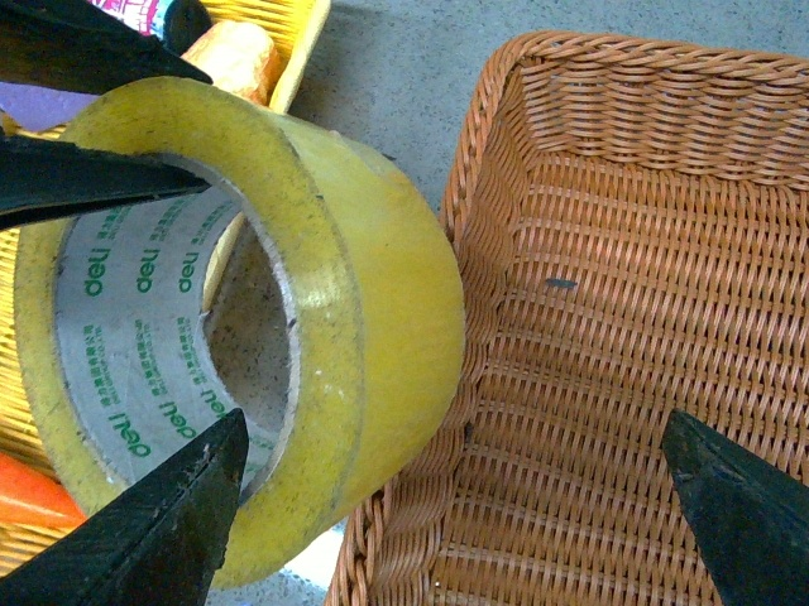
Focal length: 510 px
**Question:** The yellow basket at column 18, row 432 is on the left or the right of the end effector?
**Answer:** left

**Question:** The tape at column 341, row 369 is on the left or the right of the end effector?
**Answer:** left

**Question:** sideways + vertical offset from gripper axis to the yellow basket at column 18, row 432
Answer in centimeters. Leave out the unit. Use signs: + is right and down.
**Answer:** [-22.4, 12.9]

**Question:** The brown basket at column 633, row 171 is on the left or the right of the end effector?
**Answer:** right

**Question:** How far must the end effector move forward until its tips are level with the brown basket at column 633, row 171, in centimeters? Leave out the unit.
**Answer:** 21.3

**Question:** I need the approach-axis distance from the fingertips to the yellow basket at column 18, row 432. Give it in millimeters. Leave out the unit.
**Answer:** 130

